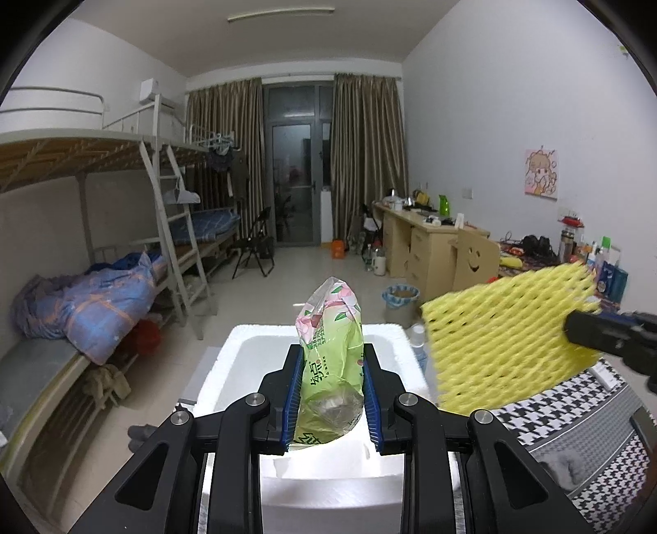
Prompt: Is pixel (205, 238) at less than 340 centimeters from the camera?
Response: Yes

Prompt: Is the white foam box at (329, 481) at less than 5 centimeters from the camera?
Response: No

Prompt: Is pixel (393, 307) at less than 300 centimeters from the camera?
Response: Yes

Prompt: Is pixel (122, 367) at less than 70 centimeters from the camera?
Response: No

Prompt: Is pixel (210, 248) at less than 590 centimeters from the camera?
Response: Yes

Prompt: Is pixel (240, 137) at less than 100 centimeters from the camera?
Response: No

